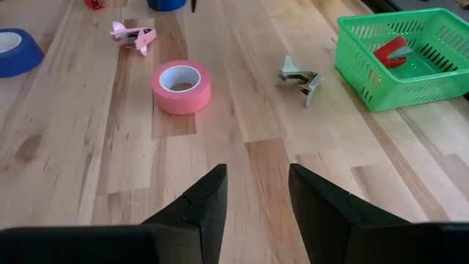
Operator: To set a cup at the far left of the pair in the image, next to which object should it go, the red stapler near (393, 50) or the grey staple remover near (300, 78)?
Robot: The grey staple remover.
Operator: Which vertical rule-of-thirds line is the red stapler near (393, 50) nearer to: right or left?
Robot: Right.
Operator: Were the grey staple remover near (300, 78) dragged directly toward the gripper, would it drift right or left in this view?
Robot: Left.
